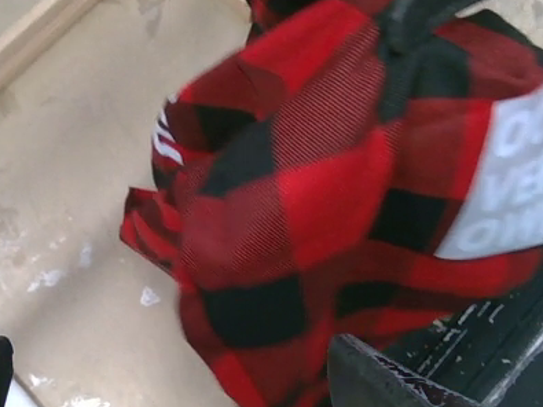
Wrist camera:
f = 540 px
Question: If I wanted my jaws lined up with the small tag near <507, 213>, how far would I slide sideways in inches?
Answer: 4.6 to the right

Question: How big is the gap between the gripper tips and the plaid cloth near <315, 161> in inches? Just the number.
Answer: 2.8

Question: Suppose you drive the end effector forward by 3.3 inches. Would you still come up short of the small tag near <507, 213>? True or false?
Answer: false

